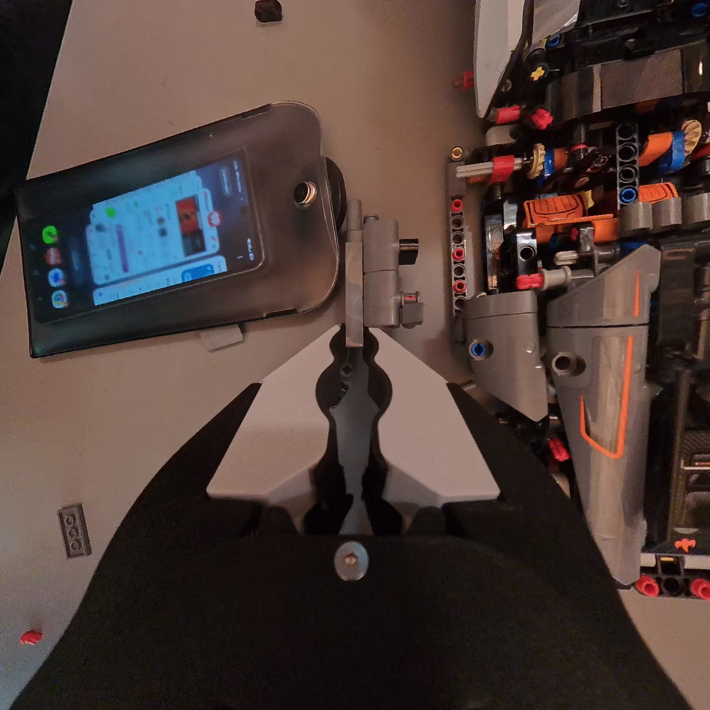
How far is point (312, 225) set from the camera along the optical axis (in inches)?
5.84

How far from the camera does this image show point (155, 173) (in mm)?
168

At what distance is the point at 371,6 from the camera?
16.3 cm

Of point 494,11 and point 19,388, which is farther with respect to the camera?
point 19,388

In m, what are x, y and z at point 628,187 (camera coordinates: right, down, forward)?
(0.099, -0.061, 0.108)

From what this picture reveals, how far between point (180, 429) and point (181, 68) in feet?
0.72

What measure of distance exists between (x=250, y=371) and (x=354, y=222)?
100 millimetres

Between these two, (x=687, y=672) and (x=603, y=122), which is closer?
(x=603, y=122)

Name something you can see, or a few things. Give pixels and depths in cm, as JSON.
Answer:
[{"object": "grey sub-assembly", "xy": [378, 269], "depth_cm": 12.7}, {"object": "small grey three-hole plate", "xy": [74, 532], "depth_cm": 19.0}, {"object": "loose red pin", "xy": [30, 638], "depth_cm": 19.1}, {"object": "phone", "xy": [154, 238], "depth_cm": 16.6}]

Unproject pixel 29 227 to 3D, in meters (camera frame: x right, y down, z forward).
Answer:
(-0.201, -0.078, 0.184)

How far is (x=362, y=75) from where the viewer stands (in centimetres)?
16.4

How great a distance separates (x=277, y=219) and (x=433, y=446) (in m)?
0.13

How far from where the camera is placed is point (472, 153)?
14.5 centimetres

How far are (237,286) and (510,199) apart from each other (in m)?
0.14

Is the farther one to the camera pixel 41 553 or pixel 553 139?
pixel 41 553

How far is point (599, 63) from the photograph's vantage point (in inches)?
4.14

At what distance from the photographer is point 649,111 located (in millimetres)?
107

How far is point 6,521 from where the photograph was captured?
200mm
